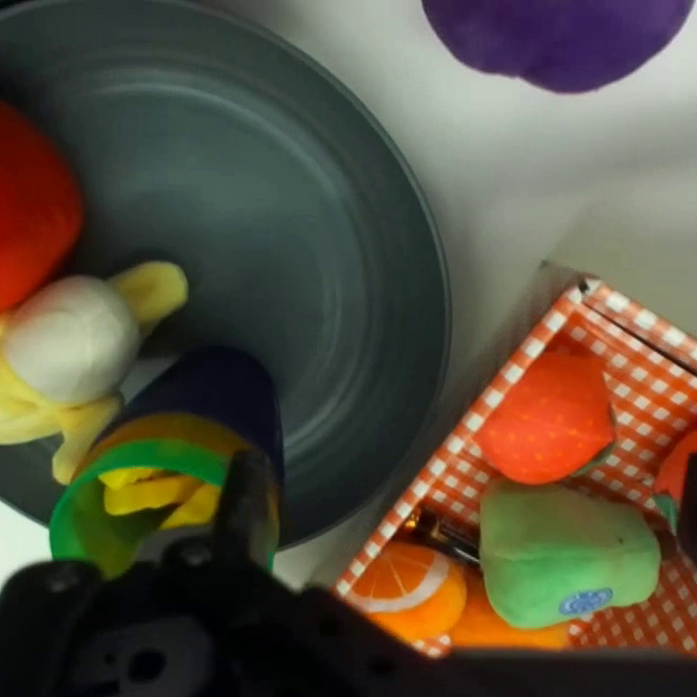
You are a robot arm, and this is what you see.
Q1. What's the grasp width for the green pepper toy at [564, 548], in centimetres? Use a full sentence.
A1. From the image, the width of the green pepper toy at [564, 548] is estimated at 5.5cm.

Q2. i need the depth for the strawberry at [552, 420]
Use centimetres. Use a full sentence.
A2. From the viewpoint of this photo, the strawberry at [552, 420] is 30.0cm away.

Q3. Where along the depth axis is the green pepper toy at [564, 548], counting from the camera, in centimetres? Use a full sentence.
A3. The green pepper toy at [564, 548] sits 31.9cm from the camera.

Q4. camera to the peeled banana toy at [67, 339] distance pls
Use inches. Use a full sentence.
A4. Along the camera's viewing axis, the peeled banana toy at [67, 339] is 11.3in out.

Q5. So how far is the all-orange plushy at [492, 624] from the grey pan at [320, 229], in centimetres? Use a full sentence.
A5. The straight-line distance between the all-orange plushy at [492, 624] and the grey pan at [320, 229] is 20.0cm.

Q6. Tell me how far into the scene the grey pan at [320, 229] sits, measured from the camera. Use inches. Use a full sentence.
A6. The z-distance from the camera to the grey pan at [320, 229] is 12.8in.

